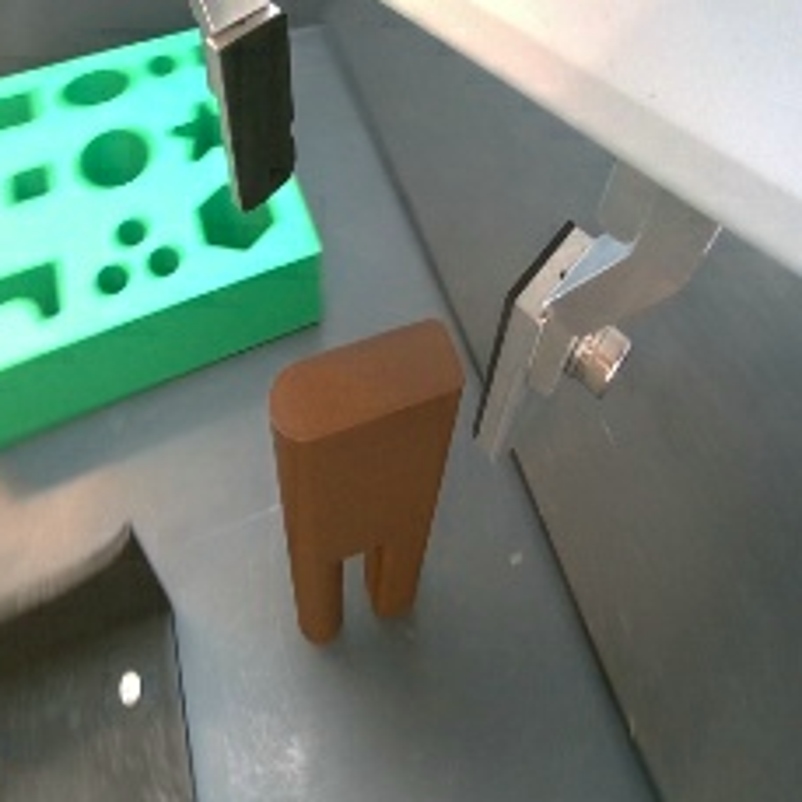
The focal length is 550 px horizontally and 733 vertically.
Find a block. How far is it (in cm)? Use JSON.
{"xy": [89, 246], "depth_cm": 34.2}
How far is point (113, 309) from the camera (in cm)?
31.9
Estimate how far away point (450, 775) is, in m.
0.26
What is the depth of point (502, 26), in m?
0.08
